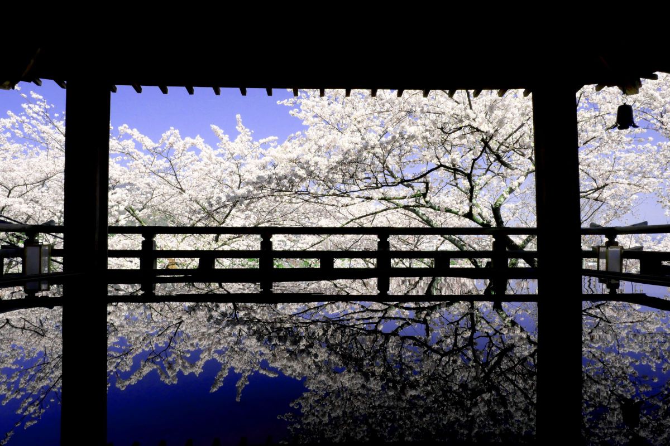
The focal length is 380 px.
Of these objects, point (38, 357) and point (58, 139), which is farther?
point (58, 139)

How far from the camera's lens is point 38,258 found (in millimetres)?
3549

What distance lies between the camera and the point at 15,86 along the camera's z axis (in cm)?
297

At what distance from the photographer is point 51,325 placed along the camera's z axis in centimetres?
302

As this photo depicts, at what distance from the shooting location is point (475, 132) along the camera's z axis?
7.12 metres

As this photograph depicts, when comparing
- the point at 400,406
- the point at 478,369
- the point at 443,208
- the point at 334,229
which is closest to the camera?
the point at 400,406

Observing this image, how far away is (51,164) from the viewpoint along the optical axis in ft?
30.0

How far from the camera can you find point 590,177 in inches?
310

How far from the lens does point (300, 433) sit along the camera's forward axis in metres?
1.51

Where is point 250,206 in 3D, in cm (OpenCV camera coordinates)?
(-187, -36, 835)

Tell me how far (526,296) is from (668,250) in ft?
28.8

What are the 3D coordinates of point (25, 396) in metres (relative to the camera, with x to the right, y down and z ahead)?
(-1.53, 0.86, 1.87)

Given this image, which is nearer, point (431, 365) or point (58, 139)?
point (431, 365)

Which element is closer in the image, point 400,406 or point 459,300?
point 400,406

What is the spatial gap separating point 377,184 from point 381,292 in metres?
3.27

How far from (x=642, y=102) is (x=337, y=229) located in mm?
7316

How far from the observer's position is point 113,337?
2752 mm

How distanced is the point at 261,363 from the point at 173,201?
8.24 meters

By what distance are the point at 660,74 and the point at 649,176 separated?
2112 mm

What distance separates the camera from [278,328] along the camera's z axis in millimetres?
2971

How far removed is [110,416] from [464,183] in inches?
297

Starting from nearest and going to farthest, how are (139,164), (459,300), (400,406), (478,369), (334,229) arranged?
(400,406) → (478,369) → (459,300) → (334,229) → (139,164)

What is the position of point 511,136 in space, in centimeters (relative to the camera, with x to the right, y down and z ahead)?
(337, -165, 725)
